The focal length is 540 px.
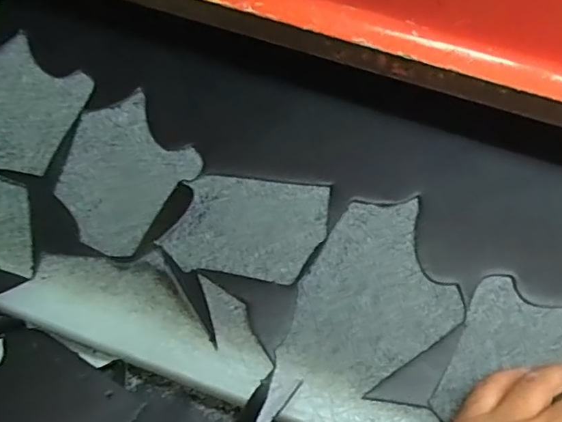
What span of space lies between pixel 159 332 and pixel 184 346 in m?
0.020

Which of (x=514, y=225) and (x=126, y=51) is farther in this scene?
(x=126, y=51)

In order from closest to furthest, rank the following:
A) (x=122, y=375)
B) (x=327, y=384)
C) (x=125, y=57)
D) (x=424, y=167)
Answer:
(x=327, y=384)
(x=122, y=375)
(x=424, y=167)
(x=125, y=57)

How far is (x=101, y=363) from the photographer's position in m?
0.358

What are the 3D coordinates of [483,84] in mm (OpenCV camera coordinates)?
(139, -87, 363)

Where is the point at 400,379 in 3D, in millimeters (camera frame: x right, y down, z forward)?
(74, 104, 330)

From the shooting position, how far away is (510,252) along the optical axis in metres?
0.371

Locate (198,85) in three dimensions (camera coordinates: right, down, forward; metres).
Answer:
(-0.067, -0.101, 0.437)

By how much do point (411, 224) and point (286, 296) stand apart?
0.105m

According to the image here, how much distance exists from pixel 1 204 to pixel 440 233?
1.015ft

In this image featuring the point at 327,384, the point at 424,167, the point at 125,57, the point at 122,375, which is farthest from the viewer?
the point at 125,57

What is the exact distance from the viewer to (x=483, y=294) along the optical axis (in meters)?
0.356

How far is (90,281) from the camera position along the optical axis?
1.170 ft

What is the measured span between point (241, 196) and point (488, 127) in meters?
0.198

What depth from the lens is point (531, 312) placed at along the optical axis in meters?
0.351

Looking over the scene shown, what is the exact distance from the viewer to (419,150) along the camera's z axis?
0.411 m

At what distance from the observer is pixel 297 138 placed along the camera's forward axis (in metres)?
0.415

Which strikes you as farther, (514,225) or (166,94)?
(166,94)

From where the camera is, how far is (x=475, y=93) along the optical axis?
37.0 cm

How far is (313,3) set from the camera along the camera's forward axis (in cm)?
38.4

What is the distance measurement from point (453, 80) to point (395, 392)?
8.34 inches

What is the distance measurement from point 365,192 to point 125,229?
0.174 metres

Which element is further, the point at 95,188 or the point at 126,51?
the point at 126,51
